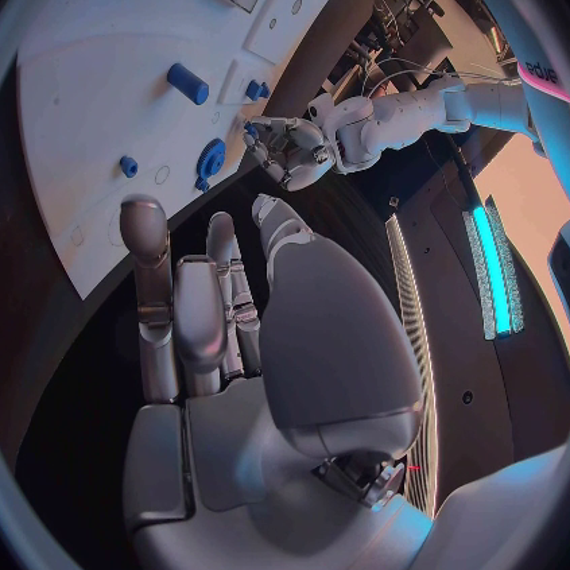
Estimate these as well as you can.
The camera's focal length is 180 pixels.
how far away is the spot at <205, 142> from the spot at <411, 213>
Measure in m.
Just about 3.221 metres.
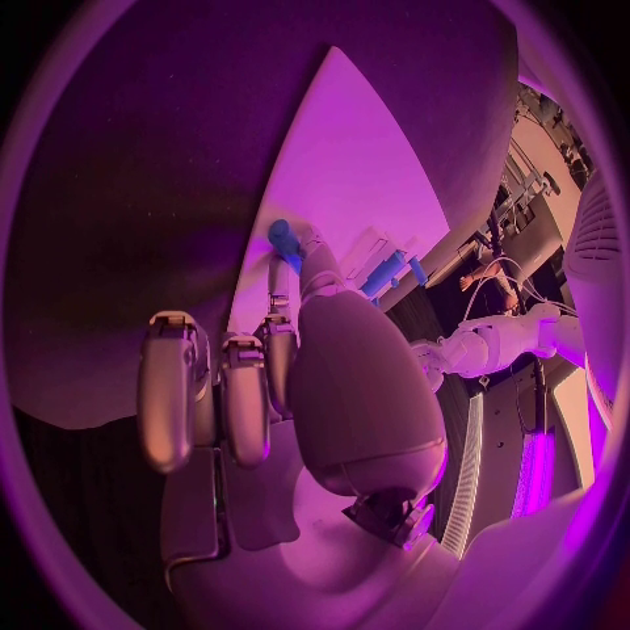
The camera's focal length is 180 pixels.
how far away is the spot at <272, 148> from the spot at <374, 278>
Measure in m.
Just about 0.164 metres.
